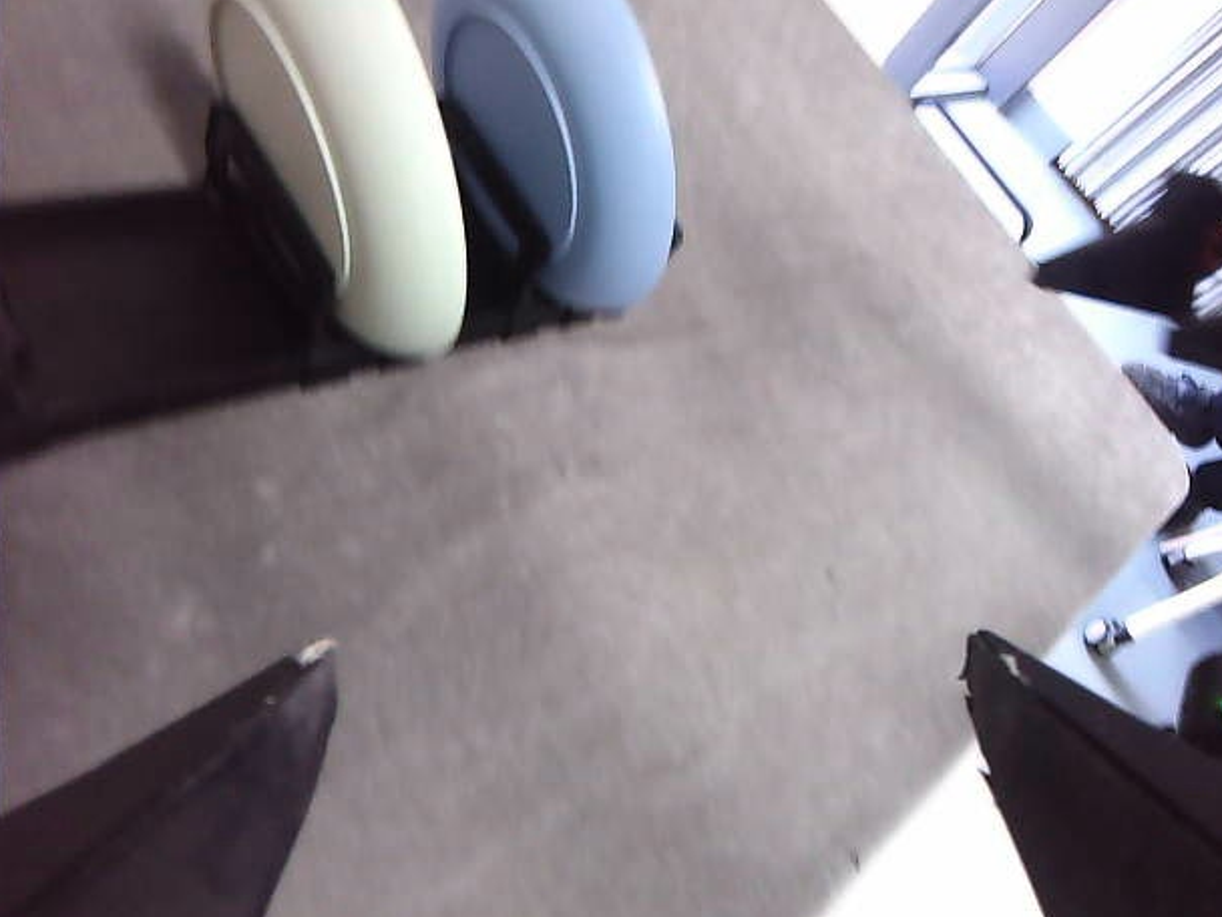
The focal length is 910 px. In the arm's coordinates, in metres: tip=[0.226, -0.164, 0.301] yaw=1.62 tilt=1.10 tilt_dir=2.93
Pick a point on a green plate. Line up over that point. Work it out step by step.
Green plate: at (346, 151)
Going straight down, the gripper lands: below the image
Offset right in the image ≈ -0.064 m
Offset up in the image ≈ 0.223 m
Image right, in the arm's axes = (cos(yaw), sin(yaw)) = (cos(1.62), sin(1.62)) = (-0.049, 0.999)
Image up, in the arm's axes = (-sin(yaw), cos(yaw)) = (-0.999, -0.049)
Move = offset right × image right + offset up × image up = -0.064 × (-0.049, 0.999) + 0.223 × (-0.999, -0.049) = (-0.220, -0.075) m
New position = tip + move = (0.226, -0.164) + (-0.220, -0.075) = (0.006, -0.239) m
Distance to move = √((-0.220)² + (-0.075)²) = 0.232 m
Lined up to begin with (within 0.02 m)? 0.232 ≥ 0.02, so no
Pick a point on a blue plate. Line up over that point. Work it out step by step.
Blue plate: at (559, 123)
Going straight down, the gripper lands: below the image
Offset right in the image ≈ 0.011 m
Offset up in the image ≈ 0.299 m
Image right, in the arm's axes = (cos(yaw), sin(yaw)) = (cos(1.62), sin(1.62)) = (-0.049, 0.999)
Image up, in the arm's axes = (-sin(yaw), cos(yaw)) = (-0.999, -0.049)
Move = offset right × image right + offset up × image up = 0.011 × (-0.049, 0.999) + 0.299 × (-0.999, -0.049) = (-0.299, -0.004) m
New position = tip + move = (0.226, -0.164) + (-0.299, -0.004) = (-0.073, -0.168) m
Distance to move = √((-0.299)² + (-0.004)²) = 0.299 m
Lined up to begin with (within 0.02 m)? 0.299 ≥ 0.02, so no
